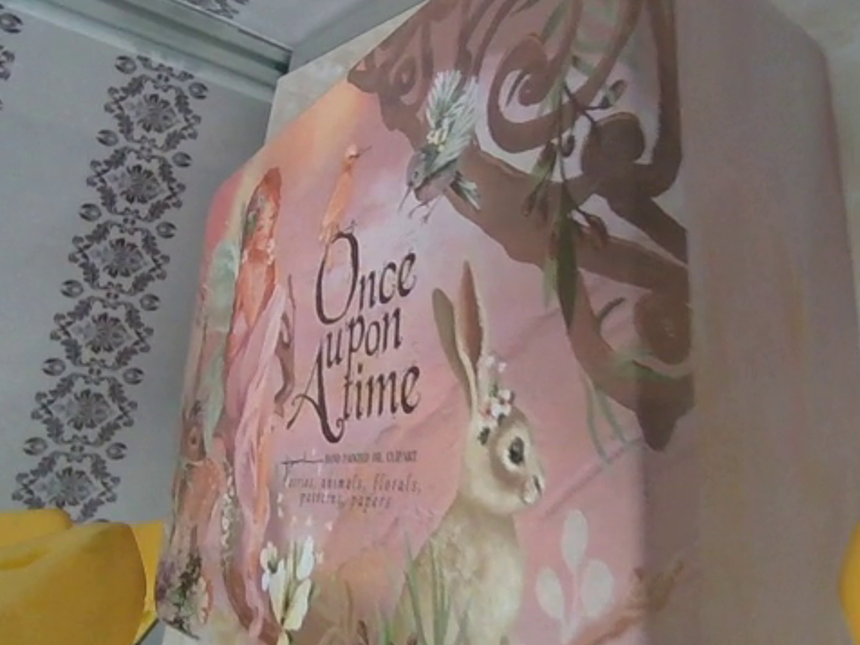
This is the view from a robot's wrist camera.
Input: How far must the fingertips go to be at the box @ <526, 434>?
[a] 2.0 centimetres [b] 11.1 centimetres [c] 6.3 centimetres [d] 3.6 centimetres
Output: d
